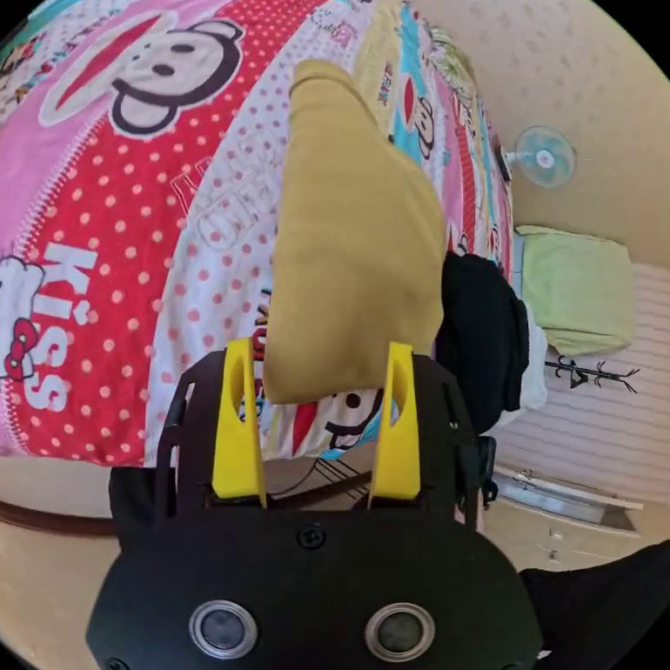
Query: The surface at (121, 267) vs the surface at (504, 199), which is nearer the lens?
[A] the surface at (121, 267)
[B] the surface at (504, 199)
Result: A
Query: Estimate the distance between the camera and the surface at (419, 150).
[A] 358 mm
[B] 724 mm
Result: A
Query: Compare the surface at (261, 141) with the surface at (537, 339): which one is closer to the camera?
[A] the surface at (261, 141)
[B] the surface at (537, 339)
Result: A
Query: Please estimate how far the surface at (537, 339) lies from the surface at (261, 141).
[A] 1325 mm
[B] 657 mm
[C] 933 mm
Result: B
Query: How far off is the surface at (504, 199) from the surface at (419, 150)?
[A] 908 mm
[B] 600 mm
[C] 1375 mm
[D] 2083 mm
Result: A
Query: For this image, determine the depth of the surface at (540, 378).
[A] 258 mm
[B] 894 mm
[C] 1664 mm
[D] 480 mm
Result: D
